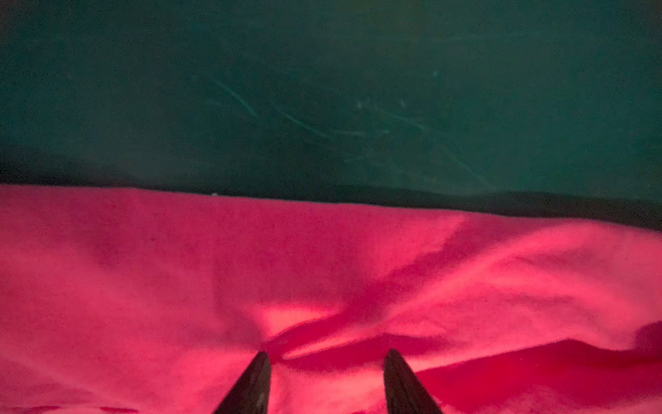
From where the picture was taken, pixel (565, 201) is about 10 cm away.
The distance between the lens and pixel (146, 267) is 9 cm.
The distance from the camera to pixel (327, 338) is 10 cm.
